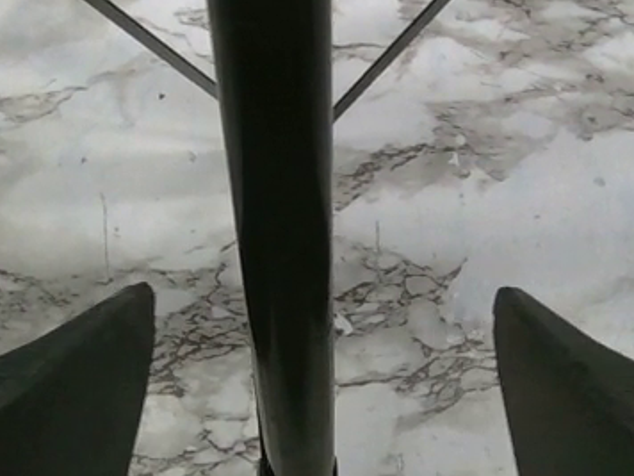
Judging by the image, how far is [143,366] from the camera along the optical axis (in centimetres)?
14.2

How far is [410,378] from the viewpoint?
0.278 meters

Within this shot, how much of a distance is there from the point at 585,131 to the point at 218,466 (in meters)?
0.211

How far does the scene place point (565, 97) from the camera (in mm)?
310

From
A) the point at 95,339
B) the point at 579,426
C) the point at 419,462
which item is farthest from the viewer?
the point at 419,462

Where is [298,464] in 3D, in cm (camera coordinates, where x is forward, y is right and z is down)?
(12.9, -0.3, 4.1)

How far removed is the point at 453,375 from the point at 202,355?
0.100 metres

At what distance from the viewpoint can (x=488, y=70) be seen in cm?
31.1

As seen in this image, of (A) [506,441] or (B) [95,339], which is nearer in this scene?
(B) [95,339]

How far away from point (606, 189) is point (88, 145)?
0.732ft

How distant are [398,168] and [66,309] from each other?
14.5 cm

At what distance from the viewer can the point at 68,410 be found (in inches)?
4.20

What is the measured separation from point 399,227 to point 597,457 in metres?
0.209

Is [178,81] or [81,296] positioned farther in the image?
[178,81]

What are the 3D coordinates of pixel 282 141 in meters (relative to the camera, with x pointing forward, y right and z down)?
(0.079, -0.004, -0.011)

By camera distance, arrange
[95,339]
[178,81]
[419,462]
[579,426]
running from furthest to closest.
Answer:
[178,81] > [419,462] > [95,339] > [579,426]

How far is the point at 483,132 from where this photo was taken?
0.304 metres

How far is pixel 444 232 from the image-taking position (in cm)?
29.2

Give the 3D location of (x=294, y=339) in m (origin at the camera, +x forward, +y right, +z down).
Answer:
(0.103, -0.003, 0.015)

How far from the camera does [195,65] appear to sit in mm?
303

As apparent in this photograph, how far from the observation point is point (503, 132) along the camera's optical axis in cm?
30.4

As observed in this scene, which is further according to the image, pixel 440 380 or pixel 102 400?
pixel 440 380

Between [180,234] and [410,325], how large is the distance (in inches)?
3.94
